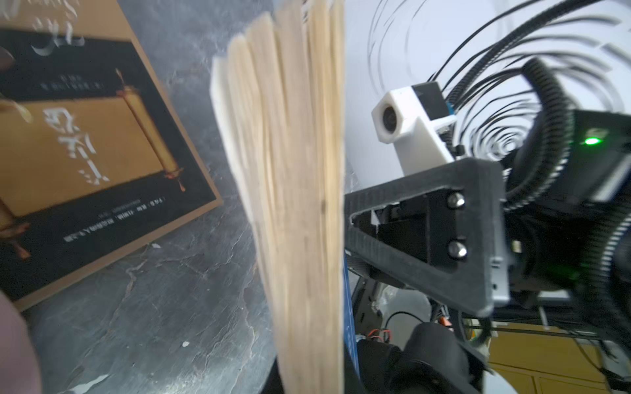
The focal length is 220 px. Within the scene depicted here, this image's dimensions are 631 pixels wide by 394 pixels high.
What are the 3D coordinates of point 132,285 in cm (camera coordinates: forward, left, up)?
(16.3, 13.4, -5.9)

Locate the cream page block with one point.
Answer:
(296,204)

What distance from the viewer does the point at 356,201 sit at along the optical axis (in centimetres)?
10.9

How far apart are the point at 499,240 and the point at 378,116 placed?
123mm

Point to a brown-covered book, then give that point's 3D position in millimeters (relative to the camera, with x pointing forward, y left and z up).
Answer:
[84, 146], at (150, 156, 34)

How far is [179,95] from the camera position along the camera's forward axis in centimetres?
22.1

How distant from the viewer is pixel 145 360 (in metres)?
0.160

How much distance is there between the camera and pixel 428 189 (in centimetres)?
10.8

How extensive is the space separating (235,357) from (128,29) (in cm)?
28.6

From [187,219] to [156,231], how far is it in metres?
0.024

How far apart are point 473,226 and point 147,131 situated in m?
0.233

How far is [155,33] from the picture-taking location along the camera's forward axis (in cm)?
21.7

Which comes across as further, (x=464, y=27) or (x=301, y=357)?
(x=464, y=27)

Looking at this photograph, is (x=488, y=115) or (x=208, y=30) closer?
(x=208, y=30)

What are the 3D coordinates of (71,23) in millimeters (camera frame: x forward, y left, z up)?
(159, 175, 120)

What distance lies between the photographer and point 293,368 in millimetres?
65

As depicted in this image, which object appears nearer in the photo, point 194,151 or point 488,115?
point 194,151

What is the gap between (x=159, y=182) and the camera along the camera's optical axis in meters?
0.179

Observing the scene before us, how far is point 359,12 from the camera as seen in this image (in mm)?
367
